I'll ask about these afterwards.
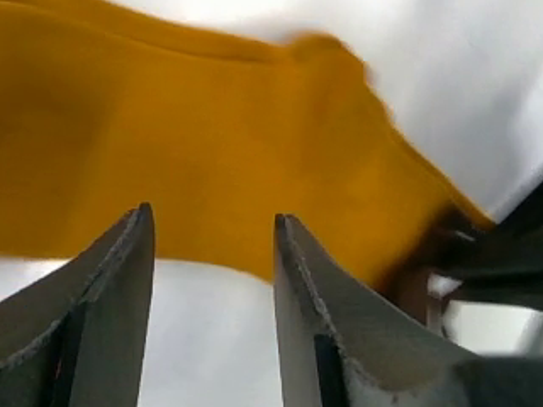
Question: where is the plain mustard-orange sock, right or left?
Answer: Left

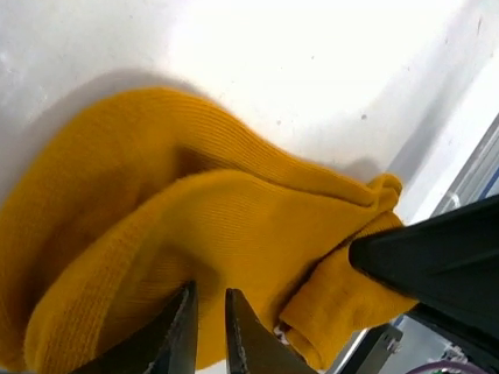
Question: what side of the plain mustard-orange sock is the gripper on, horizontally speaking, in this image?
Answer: Right

